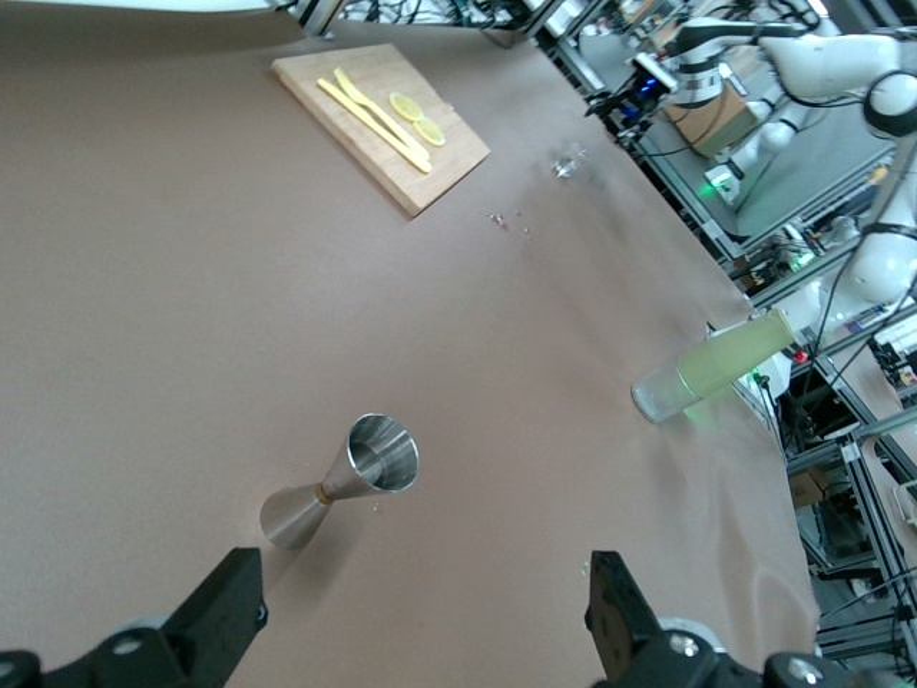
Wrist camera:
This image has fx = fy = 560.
Query: camera to the jigger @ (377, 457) distance pls
Result: approximately 32.7 cm
Query: Can you confirm the jaws are lined up with the jigger to within 3 cm? (Y/N)
Result: N
